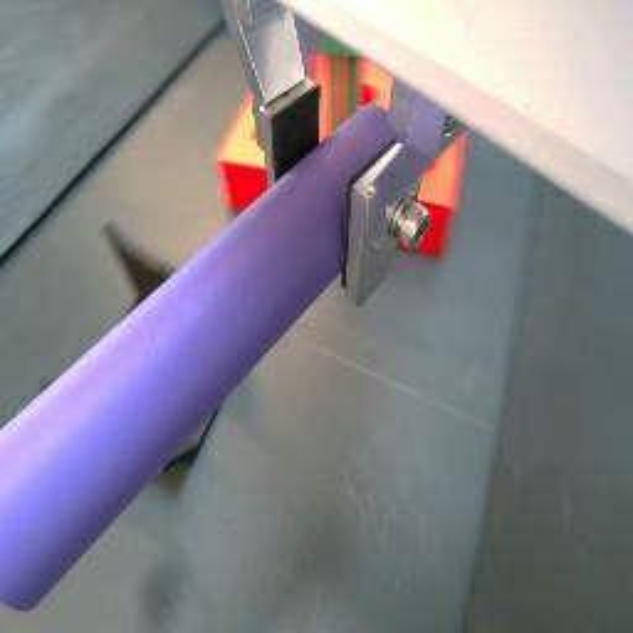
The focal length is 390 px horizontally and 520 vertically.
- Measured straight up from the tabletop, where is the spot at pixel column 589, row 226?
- 45 mm
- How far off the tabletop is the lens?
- 283 mm
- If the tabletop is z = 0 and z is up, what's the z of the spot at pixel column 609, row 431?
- 61 mm
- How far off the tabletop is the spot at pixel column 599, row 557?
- 60 mm
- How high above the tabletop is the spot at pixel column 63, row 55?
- 67 mm
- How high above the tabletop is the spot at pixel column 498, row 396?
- 0 mm
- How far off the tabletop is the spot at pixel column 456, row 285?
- 0 mm
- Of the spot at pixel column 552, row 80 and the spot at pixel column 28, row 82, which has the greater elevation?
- the spot at pixel column 552, row 80
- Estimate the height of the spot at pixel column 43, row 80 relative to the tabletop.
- 63 mm
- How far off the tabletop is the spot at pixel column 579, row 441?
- 49 mm
